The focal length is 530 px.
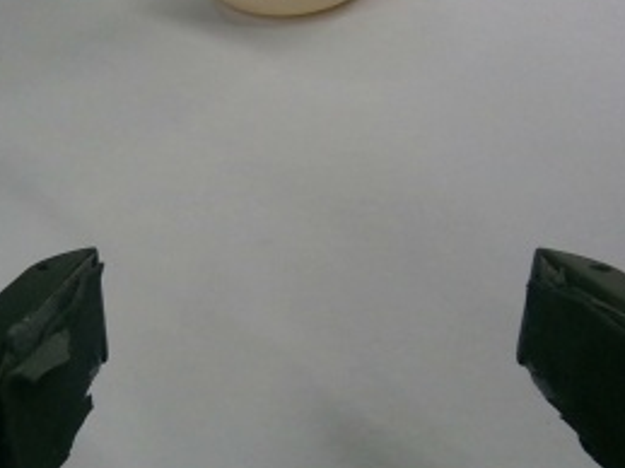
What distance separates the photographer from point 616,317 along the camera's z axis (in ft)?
0.25

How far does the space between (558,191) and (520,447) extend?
0.10m

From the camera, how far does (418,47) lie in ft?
0.88

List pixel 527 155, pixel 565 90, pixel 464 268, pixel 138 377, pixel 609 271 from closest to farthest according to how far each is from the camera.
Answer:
1. pixel 609 271
2. pixel 138 377
3. pixel 464 268
4. pixel 527 155
5. pixel 565 90

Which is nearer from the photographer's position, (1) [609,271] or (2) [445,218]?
(1) [609,271]

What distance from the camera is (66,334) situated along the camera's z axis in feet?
0.25

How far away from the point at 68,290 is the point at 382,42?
0.755 ft

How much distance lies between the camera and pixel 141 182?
214 mm

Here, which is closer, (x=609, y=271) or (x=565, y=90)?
(x=609, y=271)

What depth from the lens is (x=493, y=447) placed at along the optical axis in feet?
0.48

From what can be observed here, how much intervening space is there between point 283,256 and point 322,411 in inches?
2.28

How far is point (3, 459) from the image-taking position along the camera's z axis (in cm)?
6.2

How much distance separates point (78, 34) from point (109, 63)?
0.131 feet

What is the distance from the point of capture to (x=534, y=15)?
0.918 ft

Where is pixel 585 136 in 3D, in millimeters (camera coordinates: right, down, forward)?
(109, -39, 223)

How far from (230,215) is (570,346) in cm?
14.0

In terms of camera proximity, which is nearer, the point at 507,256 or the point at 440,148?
the point at 507,256

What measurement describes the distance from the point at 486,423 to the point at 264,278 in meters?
0.08

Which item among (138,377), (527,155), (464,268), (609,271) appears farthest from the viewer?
(527,155)

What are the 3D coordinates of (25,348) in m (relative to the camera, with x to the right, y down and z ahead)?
(-0.038, 0.015, 0.066)

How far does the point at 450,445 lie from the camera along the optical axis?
0.484ft

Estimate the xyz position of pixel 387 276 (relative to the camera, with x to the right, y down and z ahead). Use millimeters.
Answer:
(25, 15, 183)

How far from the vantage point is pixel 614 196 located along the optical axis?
0.666 feet
